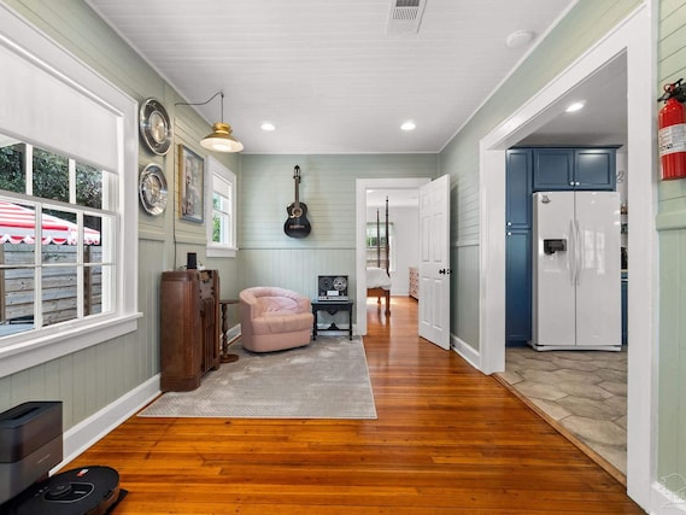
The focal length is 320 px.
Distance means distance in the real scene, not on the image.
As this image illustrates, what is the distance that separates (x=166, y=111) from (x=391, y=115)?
2.16 metres

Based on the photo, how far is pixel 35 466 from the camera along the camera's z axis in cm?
135

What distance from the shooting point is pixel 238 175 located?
4.54 meters

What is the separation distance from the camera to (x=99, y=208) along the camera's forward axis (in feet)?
6.87

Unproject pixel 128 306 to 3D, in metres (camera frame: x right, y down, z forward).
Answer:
(-1.52, 0.35, 2.24)

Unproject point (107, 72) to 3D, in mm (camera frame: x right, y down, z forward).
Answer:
(-1535, -1204, 2057)

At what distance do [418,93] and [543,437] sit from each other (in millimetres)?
2861

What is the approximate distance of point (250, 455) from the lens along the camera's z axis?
1807 mm

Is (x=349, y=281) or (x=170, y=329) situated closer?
(x=170, y=329)

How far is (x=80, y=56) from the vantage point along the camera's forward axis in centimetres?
184

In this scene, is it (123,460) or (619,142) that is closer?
(123,460)

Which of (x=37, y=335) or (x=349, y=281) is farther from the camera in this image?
(x=349, y=281)

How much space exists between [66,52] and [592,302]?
16.9 ft

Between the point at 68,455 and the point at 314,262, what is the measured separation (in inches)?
131

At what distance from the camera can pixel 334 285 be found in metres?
4.60

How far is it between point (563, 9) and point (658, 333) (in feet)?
6.28

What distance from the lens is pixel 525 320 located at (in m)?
3.95

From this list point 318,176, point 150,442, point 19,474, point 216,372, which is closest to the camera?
point 19,474

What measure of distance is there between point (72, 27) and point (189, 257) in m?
1.66

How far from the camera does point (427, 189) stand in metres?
4.28

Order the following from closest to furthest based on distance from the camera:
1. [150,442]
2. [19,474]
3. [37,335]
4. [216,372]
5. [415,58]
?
[19,474] → [37,335] → [150,442] → [415,58] → [216,372]

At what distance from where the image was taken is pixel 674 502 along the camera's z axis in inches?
51.3

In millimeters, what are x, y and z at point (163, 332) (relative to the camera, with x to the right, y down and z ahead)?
(-1466, 609, 2576)
